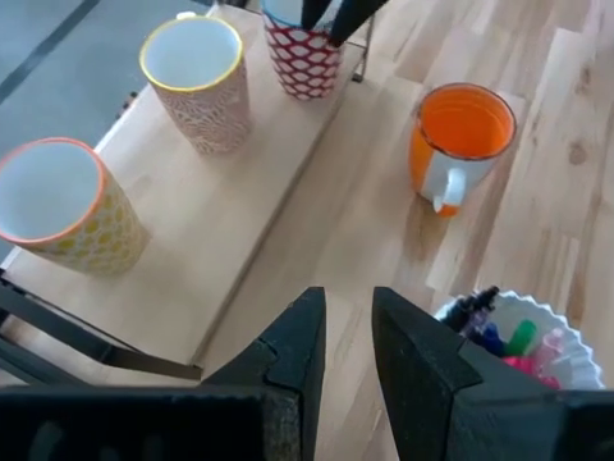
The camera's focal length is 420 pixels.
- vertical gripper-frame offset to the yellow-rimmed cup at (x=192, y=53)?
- up 3.2 inches
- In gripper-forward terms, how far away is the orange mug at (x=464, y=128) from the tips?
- 12.6 inches
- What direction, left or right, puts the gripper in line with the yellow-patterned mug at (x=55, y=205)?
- left
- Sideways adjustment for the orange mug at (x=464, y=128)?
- right 5.3 inches
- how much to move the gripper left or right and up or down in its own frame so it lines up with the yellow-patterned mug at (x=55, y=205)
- left 8.2 inches; down 1.2 inches
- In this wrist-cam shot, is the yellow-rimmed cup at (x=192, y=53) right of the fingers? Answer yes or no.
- no
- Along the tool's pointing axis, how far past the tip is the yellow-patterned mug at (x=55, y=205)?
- 8.0 inches
